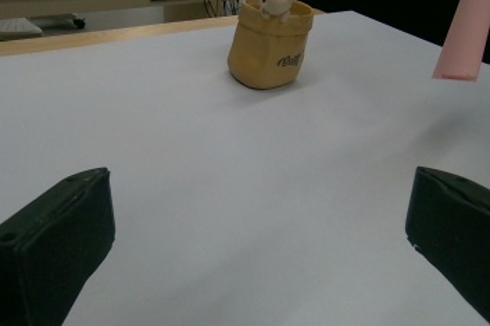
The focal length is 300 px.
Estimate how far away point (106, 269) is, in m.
0.163
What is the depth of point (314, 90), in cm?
34.5
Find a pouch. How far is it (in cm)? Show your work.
Position in the image: (271, 40)
Edge pixels: (235, 32), (304, 48)
Span in the image = sqrt((304 - 235)^2 + (48 - 32)^2) = 71 px
Actual span ≈ 7.4 cm
Depth = focal length * actual span / span in the image = 300 * 7.4 / 71 = 31.3 cm
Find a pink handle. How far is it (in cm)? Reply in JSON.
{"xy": [464, 35], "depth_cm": 23.3}
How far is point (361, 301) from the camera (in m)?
0.165
